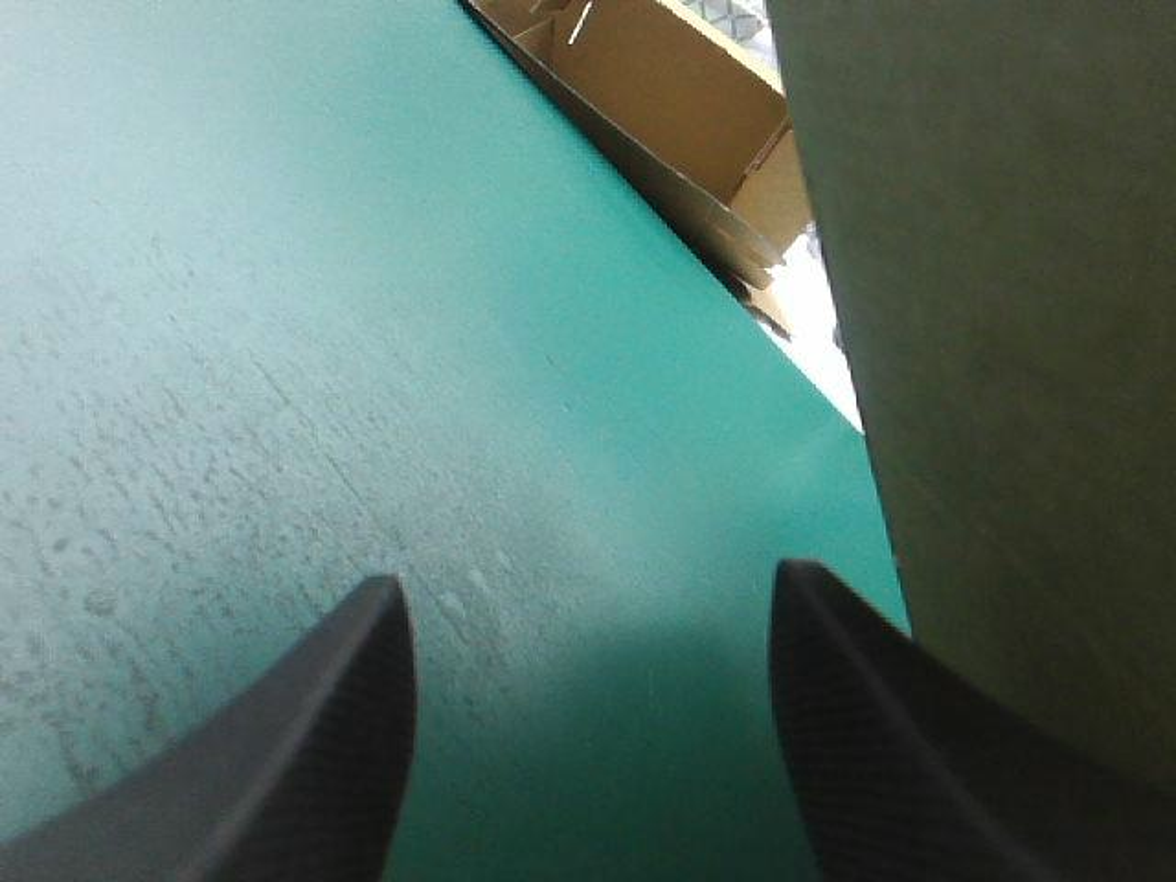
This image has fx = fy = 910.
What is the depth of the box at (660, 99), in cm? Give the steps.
Physical size ≈ 16.4 cm
Edges: (605, 151), (724, 39)
Apparent size = sqrt((724 - 605)^2 + (151 - 39)^2) = 163 px
Distance from the camera = focal length * physical size / apparent size = 910 * 16.4 / 163 = 91.6 cm
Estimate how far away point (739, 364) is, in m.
0.75
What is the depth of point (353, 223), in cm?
53.2
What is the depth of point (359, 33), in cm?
69.1
